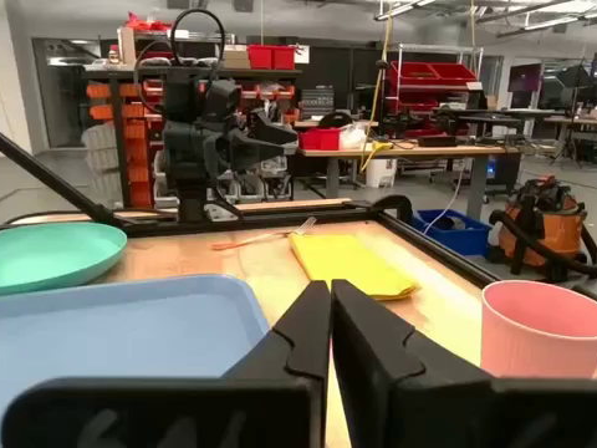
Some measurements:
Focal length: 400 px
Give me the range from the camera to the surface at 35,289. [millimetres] 468 mm
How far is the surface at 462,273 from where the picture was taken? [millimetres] 594 mm
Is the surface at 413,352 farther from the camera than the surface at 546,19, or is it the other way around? The surface at 546,19
